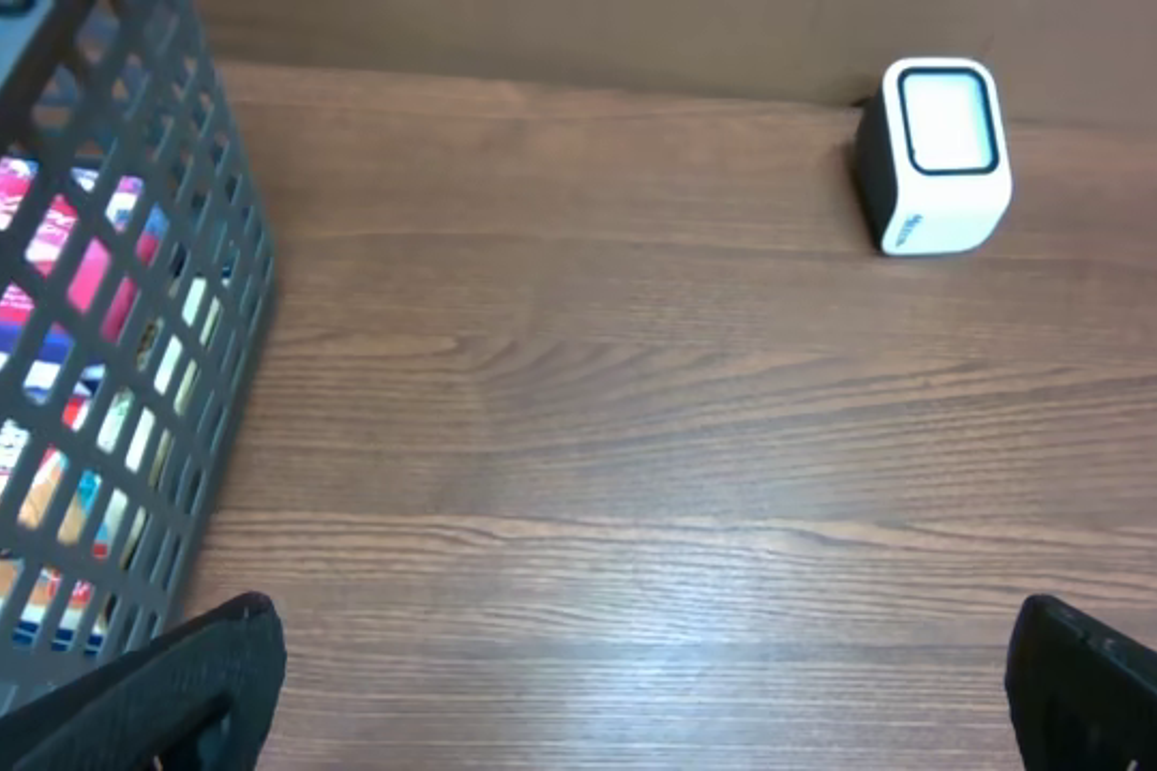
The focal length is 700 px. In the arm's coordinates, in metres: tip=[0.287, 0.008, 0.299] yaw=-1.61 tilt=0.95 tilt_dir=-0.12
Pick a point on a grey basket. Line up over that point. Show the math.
Grey basket: pixel (80, 76)
Spot straight below the gripper: (562, 721)
Gap right in the picture ~ -0.177 m
Gap up in the picture ~ 0.183 m
Picture right, in the arm's axes = (cos(yaw), sin(yaw)) = (cos(-1.61), sin(-1.61)) = (-0.039, -0.999)
Picture up, in the arm's axes = (-sin(yaw), cos(yaw)) = (0.999, -0.039)
Move = gap right * picture right + gap up * picture up = -0.177 * (-0.039, -0.999) + 0.183 * (0.999, -0.039) = (0.190, 0.170) m
Goal = tip + move = (0.287, 0.008) + (0.190, 0.170) = (0.477, 0.178) m
Distance to move = sqrt(0.190**2 + 0.170**2) = 0.255 m
Lined up before the move (within 0.02 m)? 0.255 >= 0.02, so no
